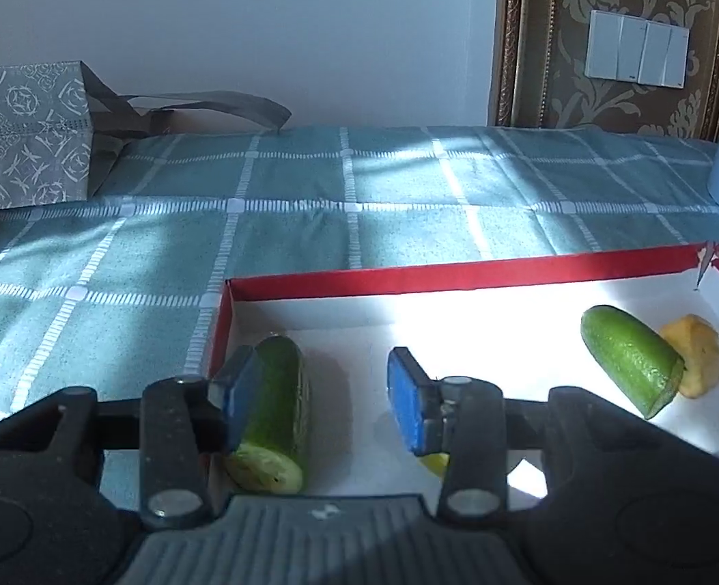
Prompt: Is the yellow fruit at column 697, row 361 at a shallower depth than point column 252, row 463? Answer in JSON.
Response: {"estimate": false}

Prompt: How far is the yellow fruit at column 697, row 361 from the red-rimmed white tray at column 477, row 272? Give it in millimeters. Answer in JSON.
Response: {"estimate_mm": 135}

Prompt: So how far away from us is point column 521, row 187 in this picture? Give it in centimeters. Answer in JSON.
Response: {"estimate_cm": 42.4}

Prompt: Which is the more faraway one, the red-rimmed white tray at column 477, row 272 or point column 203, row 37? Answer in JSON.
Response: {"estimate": "point column 203, row 37"}

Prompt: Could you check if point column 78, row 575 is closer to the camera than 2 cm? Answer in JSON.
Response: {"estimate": false}

